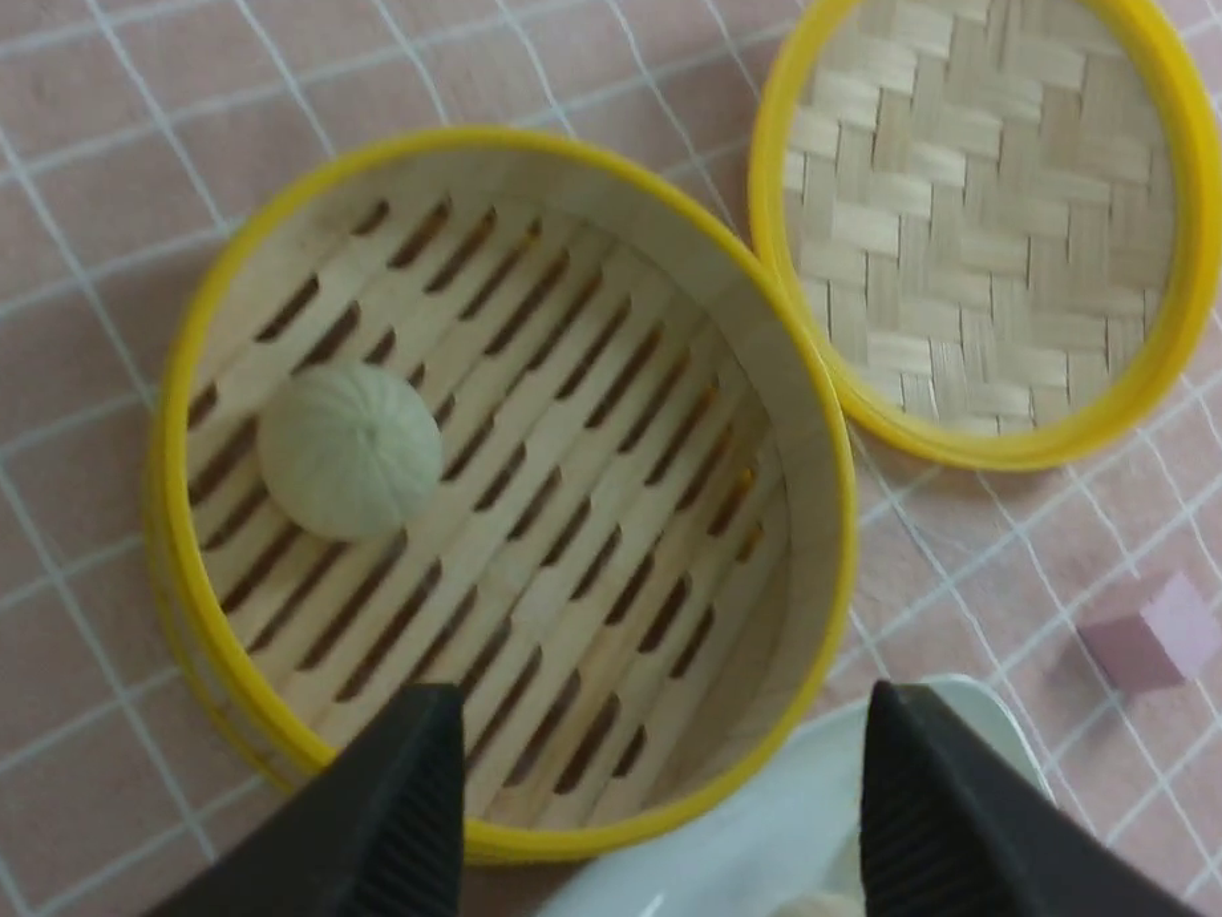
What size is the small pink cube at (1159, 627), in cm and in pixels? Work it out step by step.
Actual span ~ 4.9 cm
Edge pixels: (1105, 671), (1199, 595)
Span in pixels = sqrt((1199 - 1105)**2 + (671 - 595)**2) = 121 px
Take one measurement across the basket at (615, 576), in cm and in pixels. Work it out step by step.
Actual span ~ 21.7 cm
Edge pixels: (170, 363), (842, 624)
Span in pixels = sqrt((842 - 170)**2 + (624 - 363)**2) = 721 px
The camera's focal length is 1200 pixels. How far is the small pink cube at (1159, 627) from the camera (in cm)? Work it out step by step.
Depth = focal length * actual span / span in pixels = 1200 * 4.9 / 121 = 48.6 cm
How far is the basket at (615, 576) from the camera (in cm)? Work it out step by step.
Depth = focal length * actual span / span in pixels = 1200 * 21.7 / 721 = 36.1 cm
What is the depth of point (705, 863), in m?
0.40
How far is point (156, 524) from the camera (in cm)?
33.6
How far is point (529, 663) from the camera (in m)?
0.38
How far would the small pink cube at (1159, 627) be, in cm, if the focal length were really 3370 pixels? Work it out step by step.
Depth = focal length * actual span / span in pixels = 3370 * 4.9 / 121 = 136.5 cm
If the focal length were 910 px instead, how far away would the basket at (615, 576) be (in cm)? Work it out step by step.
Depth = focal length * actual span / span in pixels = 910 * 21.7 / 721 = 27.4 cm
